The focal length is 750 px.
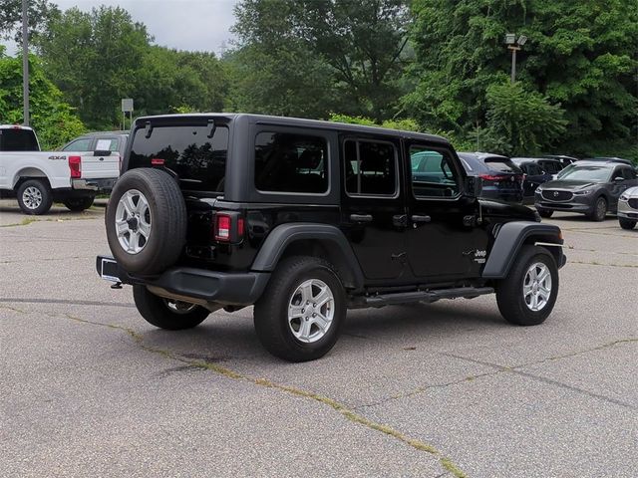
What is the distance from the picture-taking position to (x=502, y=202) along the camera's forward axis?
7.54 meters

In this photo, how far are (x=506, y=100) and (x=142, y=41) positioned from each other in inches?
1772

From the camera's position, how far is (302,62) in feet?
174

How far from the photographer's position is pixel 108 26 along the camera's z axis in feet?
211

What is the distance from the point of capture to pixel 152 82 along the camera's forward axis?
66.9 meters

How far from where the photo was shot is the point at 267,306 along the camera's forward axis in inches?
212

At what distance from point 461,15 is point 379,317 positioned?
3265 centimetres

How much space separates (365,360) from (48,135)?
75.7 ft

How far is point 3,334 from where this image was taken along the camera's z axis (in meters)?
6.35

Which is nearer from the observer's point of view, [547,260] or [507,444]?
[507,444]

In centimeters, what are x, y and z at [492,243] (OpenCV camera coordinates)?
(168, 4, 725)

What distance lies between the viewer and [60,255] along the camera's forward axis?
36.4 ft

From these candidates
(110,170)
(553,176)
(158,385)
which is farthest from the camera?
(553,176)

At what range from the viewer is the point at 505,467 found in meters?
3.86

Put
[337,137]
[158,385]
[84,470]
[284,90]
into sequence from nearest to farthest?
[84,470] < [158,385] < [337,137] < [284,90]

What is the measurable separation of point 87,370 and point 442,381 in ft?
8.33

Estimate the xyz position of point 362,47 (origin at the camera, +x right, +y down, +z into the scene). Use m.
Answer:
(3.29, -14.57, 56.88)

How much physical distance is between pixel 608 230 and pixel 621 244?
3.29 m

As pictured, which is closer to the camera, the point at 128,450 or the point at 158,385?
the point at 128,450

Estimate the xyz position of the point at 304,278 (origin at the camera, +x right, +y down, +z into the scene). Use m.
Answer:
(-0.11, 0.29, 5.51)

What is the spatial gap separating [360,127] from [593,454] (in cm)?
318

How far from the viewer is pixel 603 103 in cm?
3753

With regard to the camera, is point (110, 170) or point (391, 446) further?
point (110, 170)
